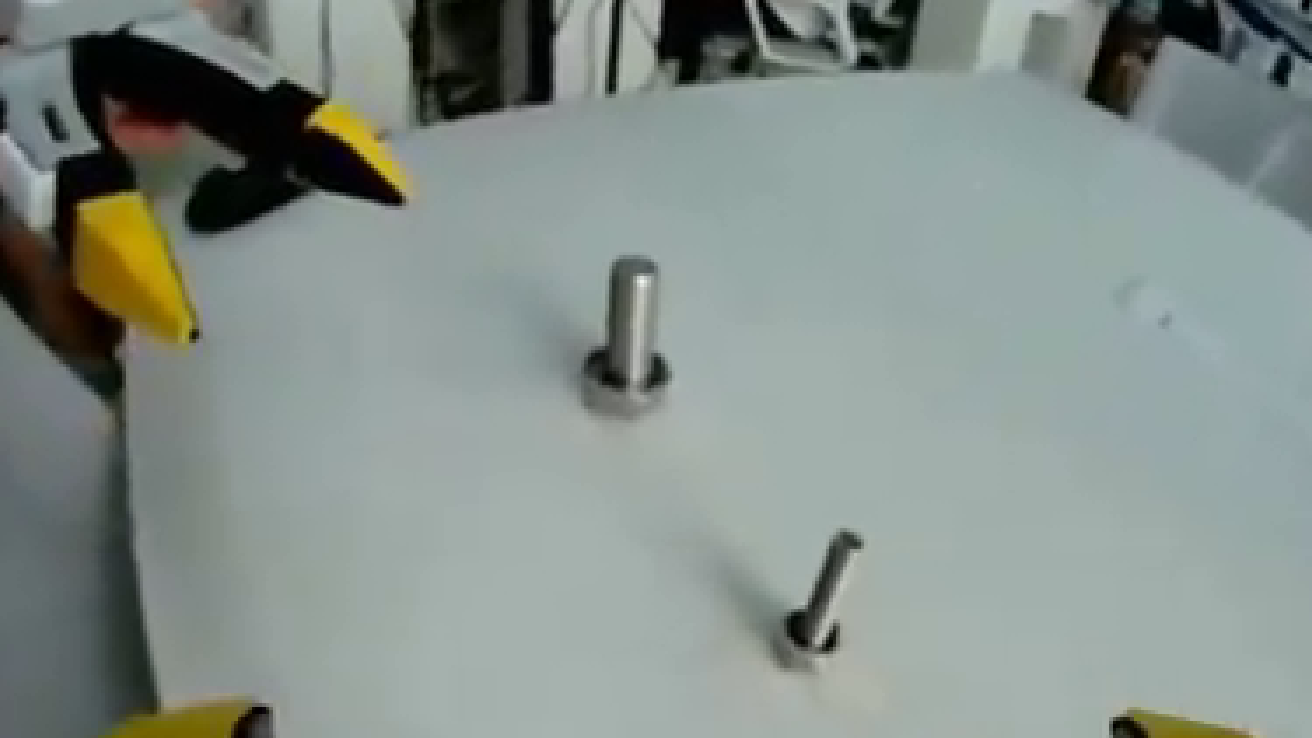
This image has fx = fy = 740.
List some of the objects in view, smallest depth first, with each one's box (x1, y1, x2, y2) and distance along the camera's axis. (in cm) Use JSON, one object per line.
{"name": "silver metal bolt", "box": [777, 532, 864, 668], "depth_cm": 22.0}
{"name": "silver metal bolt", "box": [581, 259, 672, 420], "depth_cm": 30.4}

